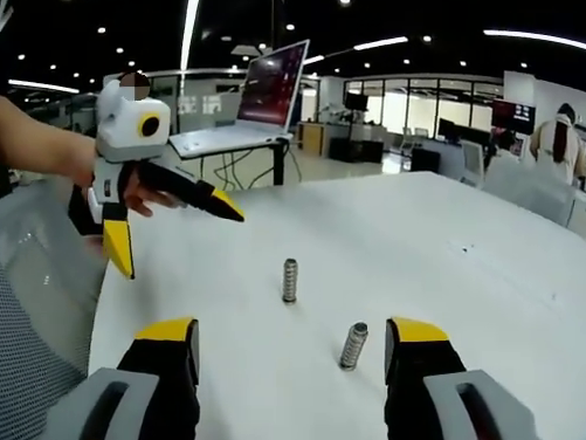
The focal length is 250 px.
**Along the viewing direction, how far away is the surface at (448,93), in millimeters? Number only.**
4345

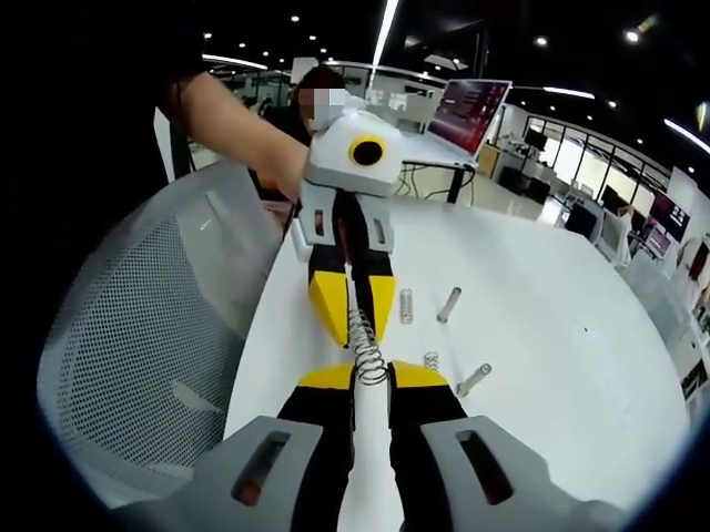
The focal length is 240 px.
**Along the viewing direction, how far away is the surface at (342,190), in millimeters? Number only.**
196

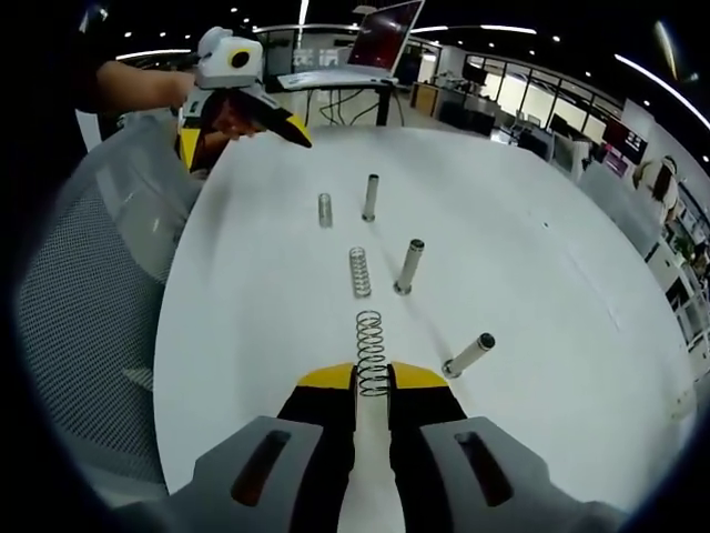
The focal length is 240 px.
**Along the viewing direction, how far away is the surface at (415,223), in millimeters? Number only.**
286

